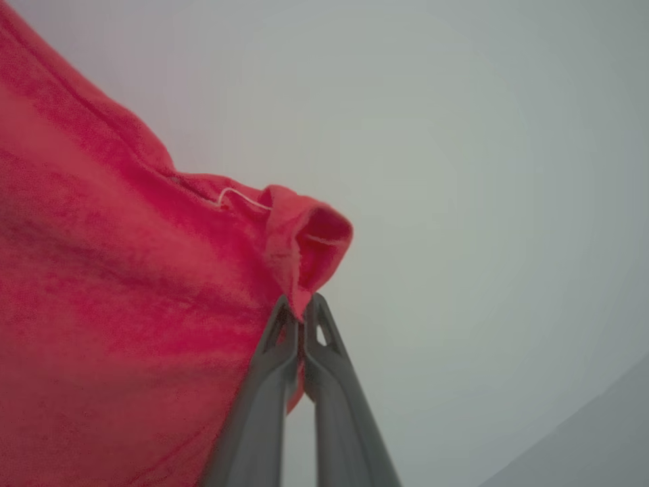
Euclidean pixel column 556, row 92–the garment at column 32, row 270 (mm):
270
pixel column 13, row 316 observed depth (mm):
142
pixel column 62, row 103 z distance from camera (mm):
143
